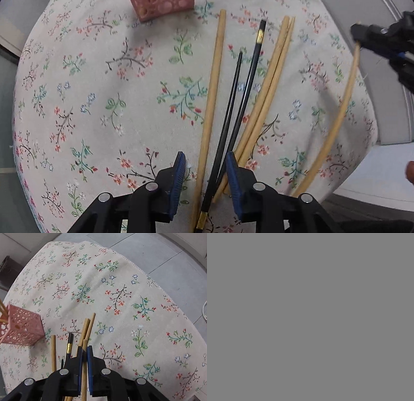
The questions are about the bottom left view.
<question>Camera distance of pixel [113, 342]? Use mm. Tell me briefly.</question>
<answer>The camera is separated from pixel [113, 342] by 192 mm.</answer>
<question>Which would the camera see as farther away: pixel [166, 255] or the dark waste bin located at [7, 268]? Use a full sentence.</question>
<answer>When pixel [166, 255] and the dark waste bin located at [7, 268] are compared by camera distance, the farther is the dark waste bin located at [7, 268].</answer>
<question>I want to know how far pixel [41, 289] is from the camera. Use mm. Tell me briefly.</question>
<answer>Pixel [41, 289] sits 295 mm from the camera.</answer>
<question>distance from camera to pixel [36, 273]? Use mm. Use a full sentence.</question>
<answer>From where the picture was taken, pixel [36, 273] is about 330 mm away.</answer>
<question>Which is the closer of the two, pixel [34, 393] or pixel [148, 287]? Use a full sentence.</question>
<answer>Between pixel [34, 393] and pixel [148, 287], the one closer to the camera is pixel [34, 393].</answer>
